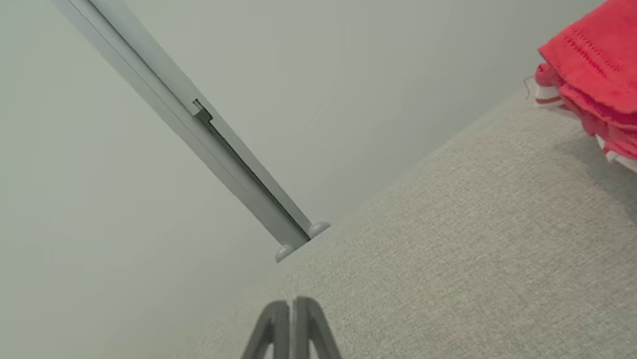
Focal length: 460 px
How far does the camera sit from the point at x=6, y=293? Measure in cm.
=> About 73.8 cm.
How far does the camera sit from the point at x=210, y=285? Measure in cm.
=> About 77.3 cm.
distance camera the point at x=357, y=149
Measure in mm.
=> About 718 mm.
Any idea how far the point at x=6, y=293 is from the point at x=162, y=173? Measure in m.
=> About 0.366 m.
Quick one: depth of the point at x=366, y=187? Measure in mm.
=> About 737 mm.
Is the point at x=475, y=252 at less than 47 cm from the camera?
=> Yes.
